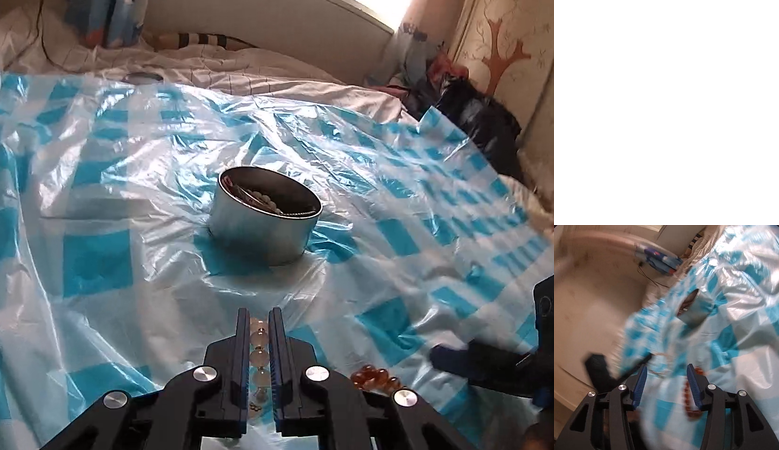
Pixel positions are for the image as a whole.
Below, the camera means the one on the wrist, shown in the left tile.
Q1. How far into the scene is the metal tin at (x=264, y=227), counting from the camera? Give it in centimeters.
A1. 22.9 centimeters

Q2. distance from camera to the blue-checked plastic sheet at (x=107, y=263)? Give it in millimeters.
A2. 179 millimeters

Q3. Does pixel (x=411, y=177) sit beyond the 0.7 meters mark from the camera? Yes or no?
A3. no

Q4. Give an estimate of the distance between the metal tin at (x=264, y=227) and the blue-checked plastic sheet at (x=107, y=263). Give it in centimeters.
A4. 12.3 centimeters

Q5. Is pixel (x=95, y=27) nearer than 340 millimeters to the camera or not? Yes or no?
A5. no

